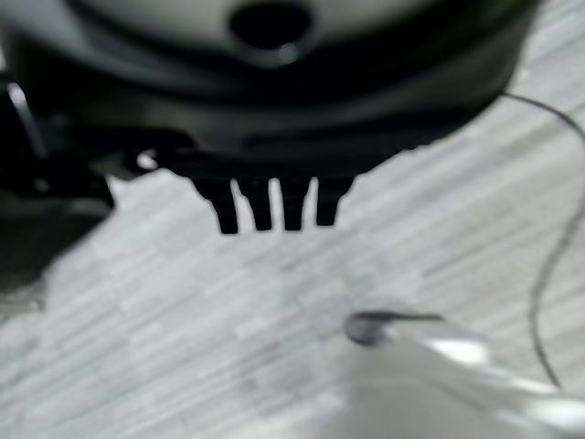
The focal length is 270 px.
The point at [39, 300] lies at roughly 0.864 m from the camera.
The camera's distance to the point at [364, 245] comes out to 0.608 m.
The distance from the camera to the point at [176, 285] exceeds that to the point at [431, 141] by 0.653 m.
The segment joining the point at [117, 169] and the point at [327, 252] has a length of 0.572 m.
